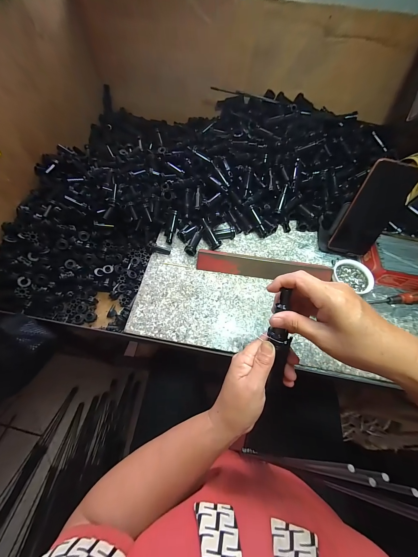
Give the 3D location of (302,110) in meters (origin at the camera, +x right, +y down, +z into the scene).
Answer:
(0.228, -0.409, 0.527)

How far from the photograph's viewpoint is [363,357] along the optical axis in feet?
0.64

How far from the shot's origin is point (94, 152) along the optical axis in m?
0.52

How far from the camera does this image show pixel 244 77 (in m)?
0.50

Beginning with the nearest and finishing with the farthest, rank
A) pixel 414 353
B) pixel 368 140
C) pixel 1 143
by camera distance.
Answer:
pixel 414 353
pixel 1 143
pixel 368 140

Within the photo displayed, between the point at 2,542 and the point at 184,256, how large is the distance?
1.28 meters

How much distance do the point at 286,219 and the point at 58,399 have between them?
1.25m

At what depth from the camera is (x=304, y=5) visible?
0.42 metres

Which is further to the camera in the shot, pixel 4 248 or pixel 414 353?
pixel 4 248

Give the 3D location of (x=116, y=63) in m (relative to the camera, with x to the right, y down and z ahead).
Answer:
(-0.237, -0.550, 0.553)

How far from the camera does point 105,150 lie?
1.751 feet

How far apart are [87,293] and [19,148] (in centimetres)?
28.8

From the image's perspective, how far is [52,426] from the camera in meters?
0.97

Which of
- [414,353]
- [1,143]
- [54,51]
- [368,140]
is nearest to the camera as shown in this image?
[414,353]

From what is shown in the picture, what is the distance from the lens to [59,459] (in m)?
0.91

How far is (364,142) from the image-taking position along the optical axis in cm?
52.7

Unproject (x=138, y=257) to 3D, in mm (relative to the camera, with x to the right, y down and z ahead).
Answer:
(-146, -44, 446)

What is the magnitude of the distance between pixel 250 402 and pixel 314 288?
0.453 feet

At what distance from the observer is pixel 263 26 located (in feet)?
1.44

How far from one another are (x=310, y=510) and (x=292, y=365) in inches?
5.71

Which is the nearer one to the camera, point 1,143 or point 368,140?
point 1,143

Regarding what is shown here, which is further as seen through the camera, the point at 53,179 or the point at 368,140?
the point at 368,140

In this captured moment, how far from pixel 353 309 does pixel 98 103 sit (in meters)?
0.80
